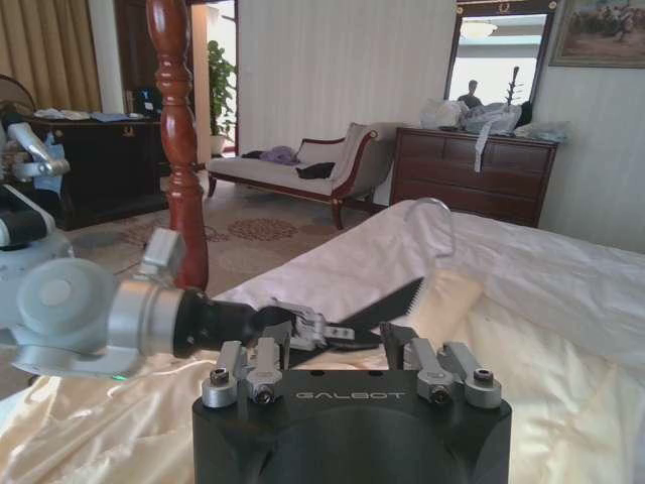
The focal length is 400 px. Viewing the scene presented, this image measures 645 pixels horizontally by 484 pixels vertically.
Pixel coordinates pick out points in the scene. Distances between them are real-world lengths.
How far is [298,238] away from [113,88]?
330.8cm

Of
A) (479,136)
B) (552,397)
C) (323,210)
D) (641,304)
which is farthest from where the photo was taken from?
(323,210)

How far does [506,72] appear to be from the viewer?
3126 millimetres

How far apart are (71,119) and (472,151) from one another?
9.664ft

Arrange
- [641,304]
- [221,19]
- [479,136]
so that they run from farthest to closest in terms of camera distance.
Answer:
[221,19] > [479,136] > [641,304]

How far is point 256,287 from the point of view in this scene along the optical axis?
947 millimetres

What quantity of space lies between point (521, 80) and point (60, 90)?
15.728ft

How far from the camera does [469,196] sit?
121.52 inches

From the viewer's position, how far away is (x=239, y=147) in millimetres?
4804

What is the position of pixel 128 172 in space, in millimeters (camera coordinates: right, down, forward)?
(-1605, -604, 3342)

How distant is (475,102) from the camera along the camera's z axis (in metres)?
3.294

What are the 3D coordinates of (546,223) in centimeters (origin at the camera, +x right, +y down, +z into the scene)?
(192.9, -17.3, 329.9)

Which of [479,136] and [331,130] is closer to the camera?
[479,136]

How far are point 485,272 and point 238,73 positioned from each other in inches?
164.80

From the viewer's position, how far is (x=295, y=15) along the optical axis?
3980 millimetres

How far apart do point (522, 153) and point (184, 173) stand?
2640mm

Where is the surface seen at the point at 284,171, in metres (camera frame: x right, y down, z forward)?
(-0.305, -0.673, 3.694)

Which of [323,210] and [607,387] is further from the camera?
[323,210]

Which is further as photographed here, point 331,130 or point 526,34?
point 331,130

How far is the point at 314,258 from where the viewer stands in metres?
1.127

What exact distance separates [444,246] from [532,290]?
1.093 ft

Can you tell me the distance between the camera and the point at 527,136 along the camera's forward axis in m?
2.799

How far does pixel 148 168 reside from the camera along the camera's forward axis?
3.534 meters
